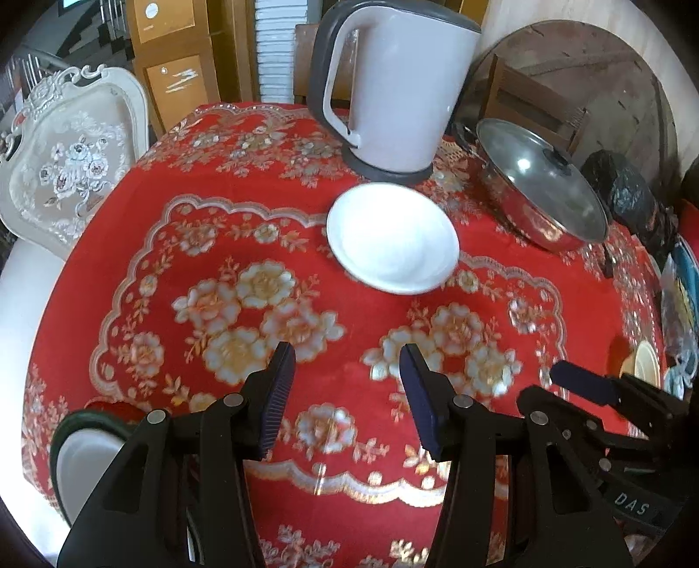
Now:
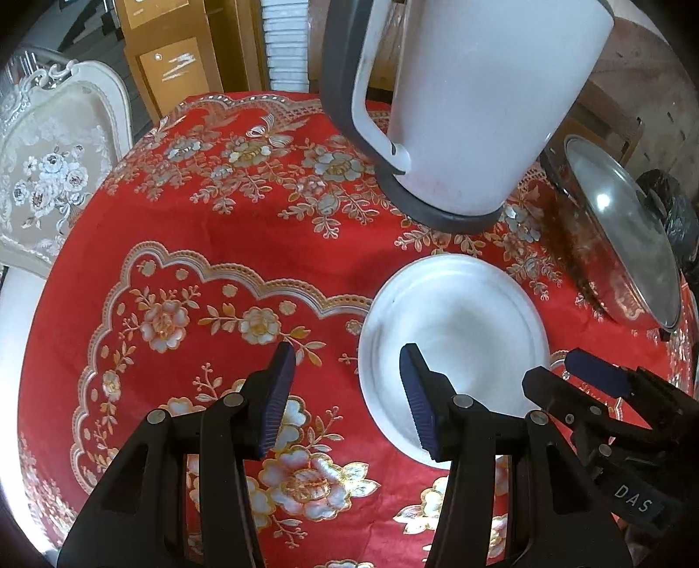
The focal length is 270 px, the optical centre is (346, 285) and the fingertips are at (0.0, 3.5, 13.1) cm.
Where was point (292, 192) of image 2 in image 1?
[287, 164]
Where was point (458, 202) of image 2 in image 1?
[394, 164]
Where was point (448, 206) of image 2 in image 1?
[388, 166]
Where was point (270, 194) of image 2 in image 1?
[272, 165]
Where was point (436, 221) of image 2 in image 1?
[380, 178]
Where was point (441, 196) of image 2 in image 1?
[383, 160]
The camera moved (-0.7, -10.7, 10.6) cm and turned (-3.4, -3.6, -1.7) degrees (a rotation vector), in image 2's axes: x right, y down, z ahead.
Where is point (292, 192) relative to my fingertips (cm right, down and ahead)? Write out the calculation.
Same point in image 1: (287, 164)
Lens distortion: too large to triangulate
Depth by eye ≈ 23.3 cm
Right of the camera ≈ -5.0 cm
Down from the camera ≈ -8.5 cm
From the fingertips = (right, down, depth) − fingertips = (-5.0, -8.5, 23.3) − (0.0, 3.5, 13.1) = (-5.0, -12.0, 10.2) cm
Between the fingers? no
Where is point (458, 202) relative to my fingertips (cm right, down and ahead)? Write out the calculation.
Same point in image 1: (394, 164)
Lens distortion: too large to triangulate
Depth by eye ≈ 19.9 cm
Right of the camera ≈ 9.2 cm
Down from the camera ≈ -6.8 cm
From the fingertips = (right, down, depth) − fingertips = (9.2, -6.8, 19.9) − (0.0, 3.5, 13.1) = (9.2, -10.3, 6.8) cm
Between the fingers? no
